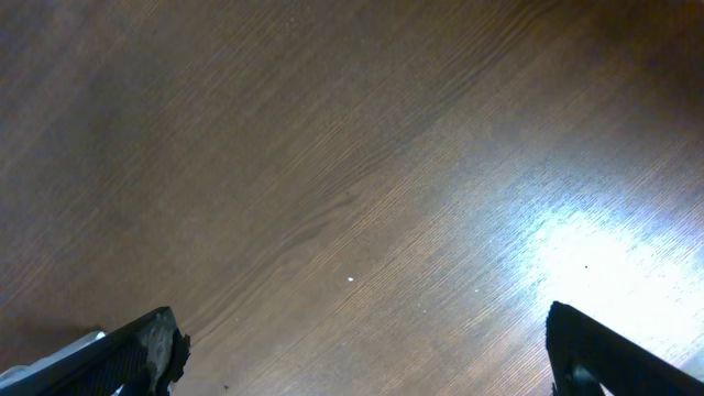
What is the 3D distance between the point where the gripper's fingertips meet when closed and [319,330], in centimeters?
31.0

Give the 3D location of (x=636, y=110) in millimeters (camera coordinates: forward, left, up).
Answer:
(347, -282, 84)

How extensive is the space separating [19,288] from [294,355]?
12.16 inches

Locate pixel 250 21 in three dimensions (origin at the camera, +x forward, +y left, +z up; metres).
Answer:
(0.350, 0.097, 0.173)

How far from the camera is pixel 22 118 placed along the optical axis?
36.6cm

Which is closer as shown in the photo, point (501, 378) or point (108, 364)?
point (108, 364)

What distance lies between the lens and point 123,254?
0.379m

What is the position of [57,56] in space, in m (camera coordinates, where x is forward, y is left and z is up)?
(0.358, 0.295, 0.142)

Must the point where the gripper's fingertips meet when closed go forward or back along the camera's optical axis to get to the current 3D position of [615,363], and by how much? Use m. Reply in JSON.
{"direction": "back", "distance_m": 0.028}

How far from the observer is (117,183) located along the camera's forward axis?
370 millimetres

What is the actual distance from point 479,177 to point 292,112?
19.9cm

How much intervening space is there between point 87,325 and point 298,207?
27.0 centimetres

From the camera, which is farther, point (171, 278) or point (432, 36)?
point (171, 278)

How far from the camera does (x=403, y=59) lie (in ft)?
1.144

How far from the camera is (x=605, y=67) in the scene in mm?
343

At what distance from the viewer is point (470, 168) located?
358mm

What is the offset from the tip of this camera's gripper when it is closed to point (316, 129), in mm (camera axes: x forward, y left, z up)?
(264, 32, 102)

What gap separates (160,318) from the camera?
8.7 cm

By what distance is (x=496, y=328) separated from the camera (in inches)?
14.81

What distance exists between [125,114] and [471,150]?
35.2 cm

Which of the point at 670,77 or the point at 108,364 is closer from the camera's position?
the point at 108,364

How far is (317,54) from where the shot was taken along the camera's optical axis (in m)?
0.351

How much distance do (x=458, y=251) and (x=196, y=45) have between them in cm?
33.6

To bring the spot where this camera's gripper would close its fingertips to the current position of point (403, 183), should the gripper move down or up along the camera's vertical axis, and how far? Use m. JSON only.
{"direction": "up", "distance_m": 0.048}

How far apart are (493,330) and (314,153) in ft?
0.869
